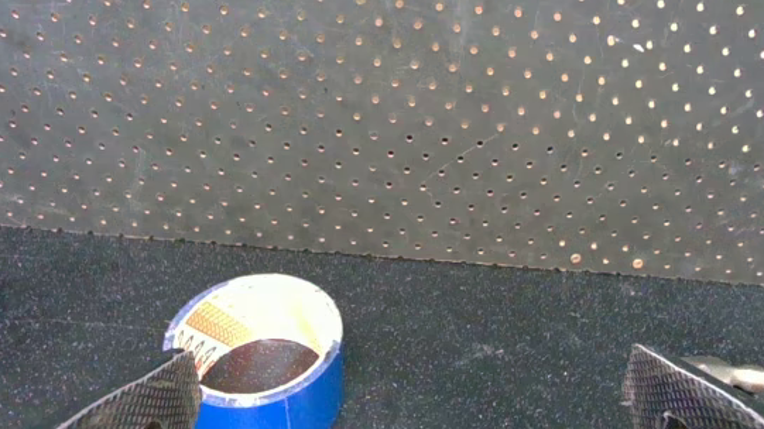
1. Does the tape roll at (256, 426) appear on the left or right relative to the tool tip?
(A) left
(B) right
(A) left
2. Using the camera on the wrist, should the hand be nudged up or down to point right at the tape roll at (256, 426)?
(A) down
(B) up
(A) down
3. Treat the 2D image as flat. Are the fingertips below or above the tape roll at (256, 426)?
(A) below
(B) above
(B) above
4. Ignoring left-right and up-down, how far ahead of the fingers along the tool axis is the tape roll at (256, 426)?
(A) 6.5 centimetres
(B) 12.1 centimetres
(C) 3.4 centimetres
(A) 6.5 centimetres
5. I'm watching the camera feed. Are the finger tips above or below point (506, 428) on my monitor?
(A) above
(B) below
(A) above
